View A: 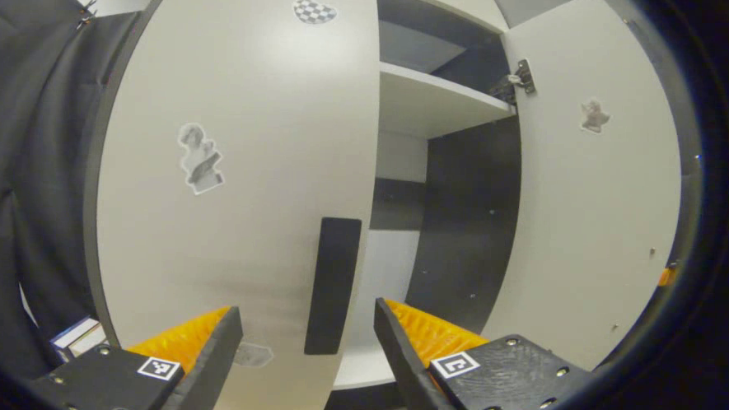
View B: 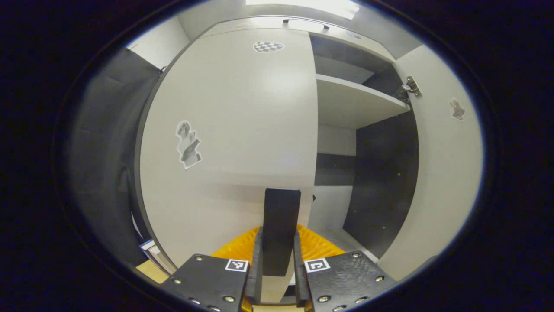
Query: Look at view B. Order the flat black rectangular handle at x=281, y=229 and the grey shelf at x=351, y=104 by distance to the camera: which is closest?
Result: the flat black rectangular handle
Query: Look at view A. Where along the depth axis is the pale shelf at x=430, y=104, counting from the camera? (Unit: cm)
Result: 36.6 centimeters
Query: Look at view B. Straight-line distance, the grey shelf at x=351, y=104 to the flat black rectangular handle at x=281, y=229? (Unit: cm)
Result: 30.3 centimeters
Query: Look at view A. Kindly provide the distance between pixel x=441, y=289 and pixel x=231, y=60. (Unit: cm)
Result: 56.4 centimeters
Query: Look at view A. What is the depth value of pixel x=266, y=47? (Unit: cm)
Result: 19.1 centimeters
